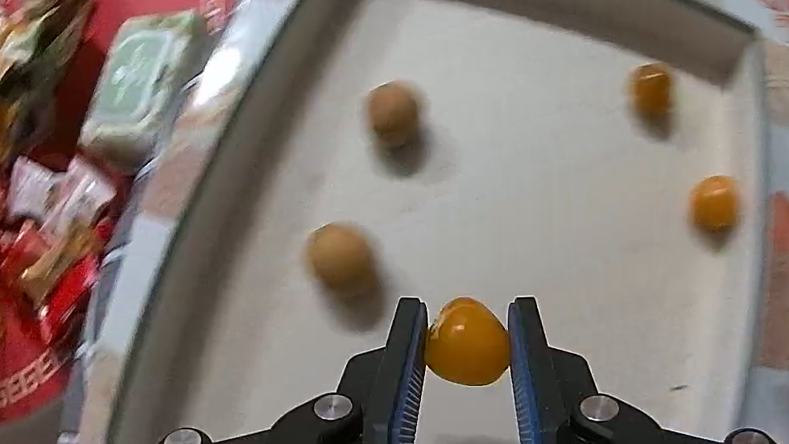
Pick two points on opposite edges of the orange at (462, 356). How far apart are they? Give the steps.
Real size ≈ 1.9 cm
Edges: (448, 381), (490, 312)
Size in the image = √((490 − 448)² + (381 − 312)²) = 81 px
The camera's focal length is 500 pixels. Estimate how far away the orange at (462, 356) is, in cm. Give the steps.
Depth = focal length × real size ÷ size in the image = 500 × 1.9 ÷ 81 = 11.7 cm
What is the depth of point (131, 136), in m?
0.345
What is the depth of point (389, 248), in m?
0.188
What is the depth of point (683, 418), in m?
0.171
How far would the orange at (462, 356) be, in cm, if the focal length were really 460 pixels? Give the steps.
Depth = focal length × real size ÷ size in the image = 460 × 1.9 ÷ 81 = 10.8 cm
